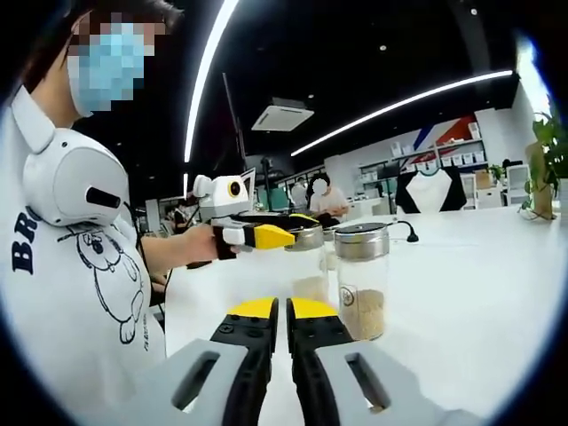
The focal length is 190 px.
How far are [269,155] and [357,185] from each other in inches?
141.18

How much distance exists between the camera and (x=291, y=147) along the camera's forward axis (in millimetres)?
4833

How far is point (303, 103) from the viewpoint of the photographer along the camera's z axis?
3.000m

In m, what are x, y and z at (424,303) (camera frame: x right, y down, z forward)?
(0.191, 0.121, 0.175)

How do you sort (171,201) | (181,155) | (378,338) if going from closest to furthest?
(378,338), (181,155), (171,201)

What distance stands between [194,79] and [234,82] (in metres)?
0.727

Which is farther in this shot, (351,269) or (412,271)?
(412,271)

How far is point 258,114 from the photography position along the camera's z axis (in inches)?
130.06

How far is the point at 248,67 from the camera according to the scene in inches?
78.51

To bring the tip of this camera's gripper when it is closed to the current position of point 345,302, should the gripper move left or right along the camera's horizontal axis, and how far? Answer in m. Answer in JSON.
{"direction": "right", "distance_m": 0.053}

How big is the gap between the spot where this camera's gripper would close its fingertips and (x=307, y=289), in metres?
0.104

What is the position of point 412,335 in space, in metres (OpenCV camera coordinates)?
(0.138, 0.130, 0.130)

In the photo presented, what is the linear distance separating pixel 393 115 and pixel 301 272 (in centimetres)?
518.6

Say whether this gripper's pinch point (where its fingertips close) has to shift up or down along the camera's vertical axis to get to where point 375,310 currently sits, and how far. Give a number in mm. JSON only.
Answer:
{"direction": "down", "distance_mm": 40}

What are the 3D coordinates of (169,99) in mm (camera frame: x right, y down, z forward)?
(-1766, -1785, 2172)

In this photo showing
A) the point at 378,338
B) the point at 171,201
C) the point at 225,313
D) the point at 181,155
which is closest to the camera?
the point at 378,338

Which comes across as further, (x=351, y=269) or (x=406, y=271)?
(x=406, y=271)

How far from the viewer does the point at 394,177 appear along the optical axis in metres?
3.331

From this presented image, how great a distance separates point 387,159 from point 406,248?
5213 millimetres

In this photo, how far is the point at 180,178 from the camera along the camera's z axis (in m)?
5.106

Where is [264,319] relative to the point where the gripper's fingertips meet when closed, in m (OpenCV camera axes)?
(-0.020, -0.003, -0.046)

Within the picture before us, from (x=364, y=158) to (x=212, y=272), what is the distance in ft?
17.851

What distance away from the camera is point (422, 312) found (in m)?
0.158

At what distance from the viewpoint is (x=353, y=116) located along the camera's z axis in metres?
3.748

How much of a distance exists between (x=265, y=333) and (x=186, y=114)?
3.613m

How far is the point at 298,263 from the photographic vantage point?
227 mm
